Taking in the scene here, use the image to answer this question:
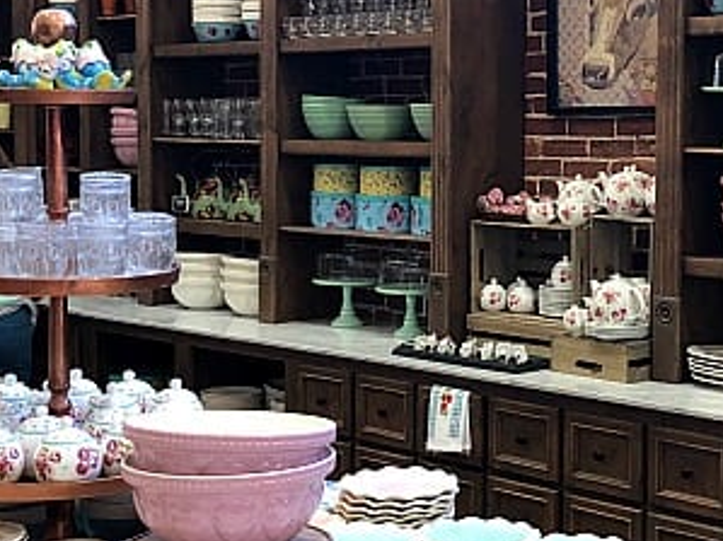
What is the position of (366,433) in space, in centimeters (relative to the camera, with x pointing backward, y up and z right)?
(-504, -51, 2)

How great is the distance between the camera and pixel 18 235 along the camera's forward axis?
256 centimetres

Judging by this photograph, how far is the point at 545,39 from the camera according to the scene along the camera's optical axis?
17.2 feet

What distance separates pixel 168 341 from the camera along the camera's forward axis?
234 inches

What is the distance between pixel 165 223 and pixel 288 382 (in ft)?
8.82

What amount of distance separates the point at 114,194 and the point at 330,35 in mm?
2899

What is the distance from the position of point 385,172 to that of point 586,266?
39.3 inches

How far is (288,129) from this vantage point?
18.9 ft

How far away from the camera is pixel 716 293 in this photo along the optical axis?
4.54 metres

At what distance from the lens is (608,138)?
508 cm

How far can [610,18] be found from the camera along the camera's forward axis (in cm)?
502

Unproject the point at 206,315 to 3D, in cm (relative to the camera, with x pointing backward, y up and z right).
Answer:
(-613, -17, -58)

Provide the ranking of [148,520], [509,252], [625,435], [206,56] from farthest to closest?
[206,56] → [509,252] → [625,435] → [148,520]

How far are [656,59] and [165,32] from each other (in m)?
2.30

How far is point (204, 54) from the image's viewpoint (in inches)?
241

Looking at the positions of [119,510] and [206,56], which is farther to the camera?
[206,56]

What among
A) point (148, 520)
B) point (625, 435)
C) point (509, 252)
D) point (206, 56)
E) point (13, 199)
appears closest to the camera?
point (148, 520)

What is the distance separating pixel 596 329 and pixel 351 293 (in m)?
1.40

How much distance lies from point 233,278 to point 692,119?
2231mm

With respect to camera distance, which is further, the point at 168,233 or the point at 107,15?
the point at 107,15

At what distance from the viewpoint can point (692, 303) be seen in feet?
14.6

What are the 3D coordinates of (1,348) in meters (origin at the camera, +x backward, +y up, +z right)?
(-4.90, -0.23, -1.06)
